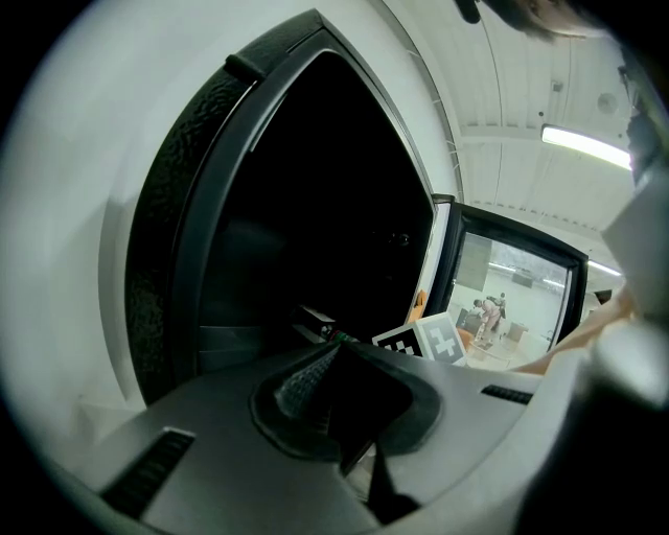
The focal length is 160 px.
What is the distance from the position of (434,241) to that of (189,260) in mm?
367

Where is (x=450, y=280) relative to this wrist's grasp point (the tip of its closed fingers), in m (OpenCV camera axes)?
(0.208, -0.023, 0.154)

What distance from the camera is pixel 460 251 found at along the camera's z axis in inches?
10.46

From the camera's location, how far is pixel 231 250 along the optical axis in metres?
0.31

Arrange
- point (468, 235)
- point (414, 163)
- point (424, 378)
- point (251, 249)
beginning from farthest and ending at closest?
1. point (251, 249)
2. point (468, 235)
3. point (414, 163)
4. point (424, 378)

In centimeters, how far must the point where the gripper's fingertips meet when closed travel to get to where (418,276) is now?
24.6

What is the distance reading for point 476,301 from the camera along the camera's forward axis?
0.25 m

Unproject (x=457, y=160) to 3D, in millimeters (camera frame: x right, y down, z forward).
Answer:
(1697, -1476, 1658)

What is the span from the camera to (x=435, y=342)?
0.466 ft

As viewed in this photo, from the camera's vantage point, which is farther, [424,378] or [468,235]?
[468,235]

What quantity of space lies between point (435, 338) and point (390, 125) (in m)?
0.23

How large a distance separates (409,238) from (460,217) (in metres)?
0.11

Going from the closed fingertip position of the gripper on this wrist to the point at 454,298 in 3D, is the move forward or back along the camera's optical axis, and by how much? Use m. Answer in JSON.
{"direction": "forward", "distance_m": 0.155}

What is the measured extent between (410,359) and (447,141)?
251.4 cm

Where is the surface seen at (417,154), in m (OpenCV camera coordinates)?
(0.113, -0.155, 0.180)

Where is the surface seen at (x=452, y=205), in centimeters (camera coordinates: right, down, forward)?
(23.0, -11.9, 26.3)

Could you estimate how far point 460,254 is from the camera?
0.873 ft

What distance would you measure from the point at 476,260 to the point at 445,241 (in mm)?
81

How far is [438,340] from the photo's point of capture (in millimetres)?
144

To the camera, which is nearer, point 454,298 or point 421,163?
point 421,163

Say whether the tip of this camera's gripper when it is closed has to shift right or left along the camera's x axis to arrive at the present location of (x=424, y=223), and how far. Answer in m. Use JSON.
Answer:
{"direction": "right", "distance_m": 0.171}

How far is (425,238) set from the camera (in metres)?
0.29

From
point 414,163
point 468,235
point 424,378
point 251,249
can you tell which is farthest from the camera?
point 251,249

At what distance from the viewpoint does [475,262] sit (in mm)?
258

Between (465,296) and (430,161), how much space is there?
1.41 m

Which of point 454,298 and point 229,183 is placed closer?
point 229,183

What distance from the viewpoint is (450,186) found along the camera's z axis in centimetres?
176.8
